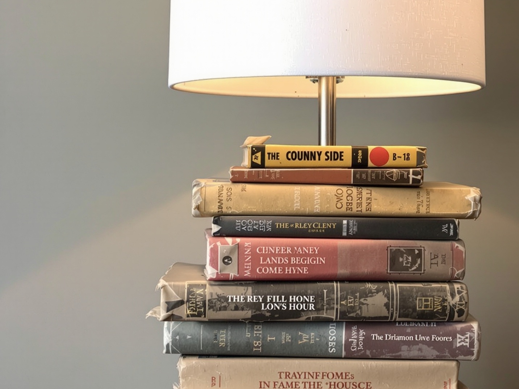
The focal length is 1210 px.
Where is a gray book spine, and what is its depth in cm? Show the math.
Position in the image: (327, 339)
Opposite edges: (166, 339), (479, 342)
Size in pixels = √((479 − 166)² + (342 − 339)²) = 313 px
Physical size ≈ 23.7 cm
Depth = focal length × physical size / size in pixels = 1210 × 23.7 / 313 = 91.6 cm
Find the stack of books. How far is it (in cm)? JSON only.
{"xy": [327, 379], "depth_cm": 91.1}
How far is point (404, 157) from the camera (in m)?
0.926
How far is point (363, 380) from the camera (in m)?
0.912
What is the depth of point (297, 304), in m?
0.909
